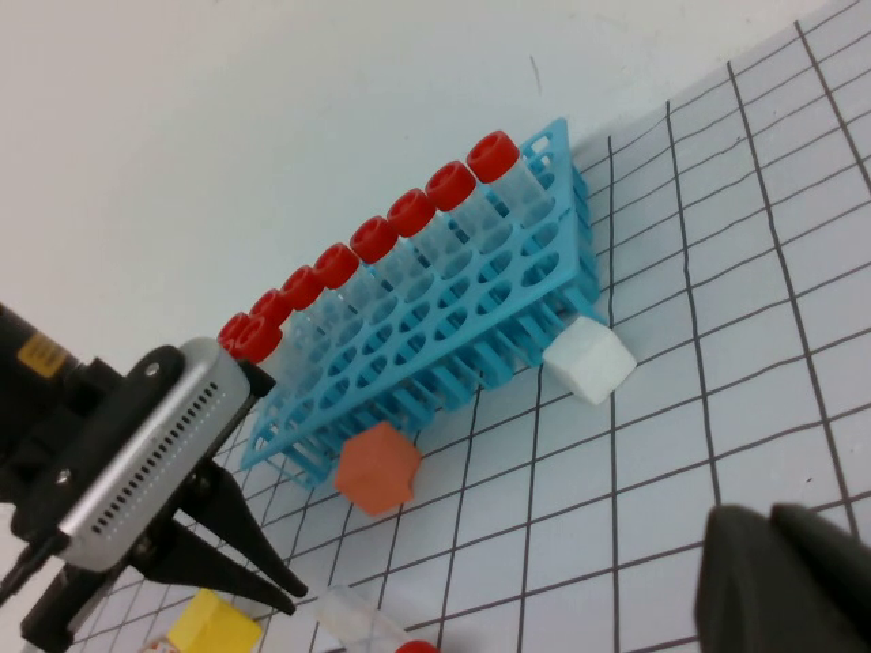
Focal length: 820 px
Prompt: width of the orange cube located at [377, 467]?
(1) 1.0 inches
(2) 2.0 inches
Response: (2) 2.0 inches

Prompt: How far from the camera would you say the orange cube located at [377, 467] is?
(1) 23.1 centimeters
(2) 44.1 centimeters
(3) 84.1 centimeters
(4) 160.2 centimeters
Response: (2) 44.1 centimeters

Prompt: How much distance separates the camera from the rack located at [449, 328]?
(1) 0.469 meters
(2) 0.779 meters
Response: (1) 0.469 meters

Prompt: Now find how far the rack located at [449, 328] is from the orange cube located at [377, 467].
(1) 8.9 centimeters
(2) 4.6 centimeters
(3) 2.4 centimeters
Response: (1) 8.9 centimeters

